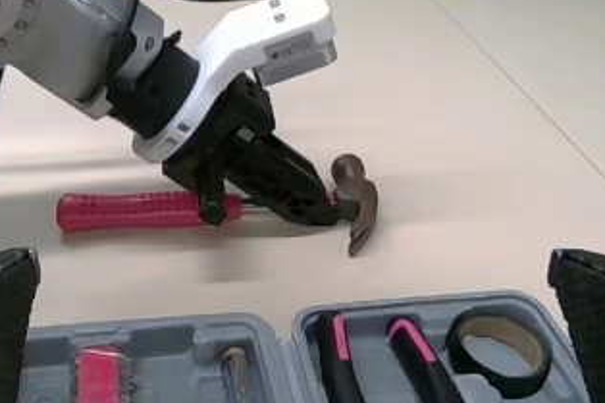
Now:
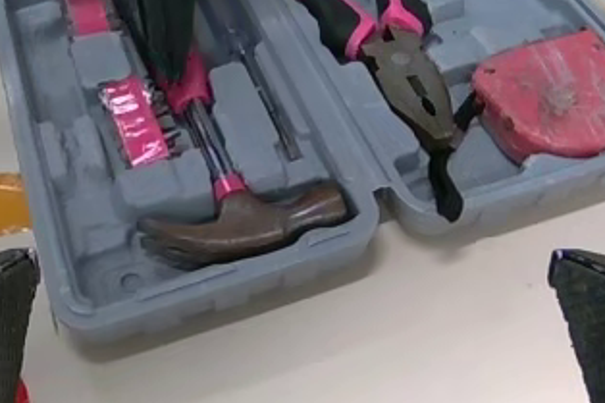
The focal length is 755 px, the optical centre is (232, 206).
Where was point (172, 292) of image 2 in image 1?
out of view
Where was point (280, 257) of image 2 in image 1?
out of view
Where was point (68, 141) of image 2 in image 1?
out of view
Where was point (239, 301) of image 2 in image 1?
out of view
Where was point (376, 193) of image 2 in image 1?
out of view
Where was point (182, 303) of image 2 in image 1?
out of view
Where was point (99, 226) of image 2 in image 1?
out of view
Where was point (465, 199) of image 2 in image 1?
out of view
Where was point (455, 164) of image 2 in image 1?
out of view
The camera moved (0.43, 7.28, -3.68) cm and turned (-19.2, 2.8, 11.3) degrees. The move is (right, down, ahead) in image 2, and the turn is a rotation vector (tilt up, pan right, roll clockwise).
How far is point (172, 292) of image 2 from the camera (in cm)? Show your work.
Match in image 1: out of view, so can't triangulate
Depth by eye ≈ 25.1 cm
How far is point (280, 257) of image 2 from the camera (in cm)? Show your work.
Match in image 1: out of view, so can't triangulate
Depth by eye ≈ 25.4 cm
